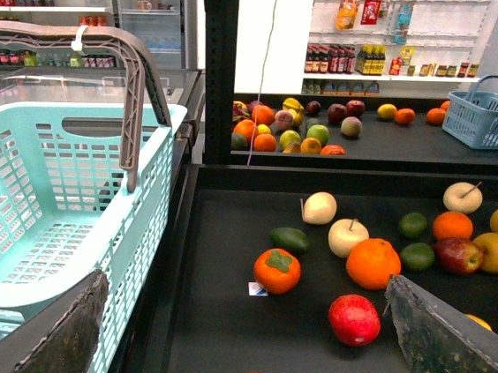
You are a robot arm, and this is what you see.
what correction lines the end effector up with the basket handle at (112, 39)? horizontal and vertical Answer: Left: 93 millimetres and up: 47 millimetres
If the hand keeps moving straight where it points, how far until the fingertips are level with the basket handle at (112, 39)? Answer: 244 millimetres
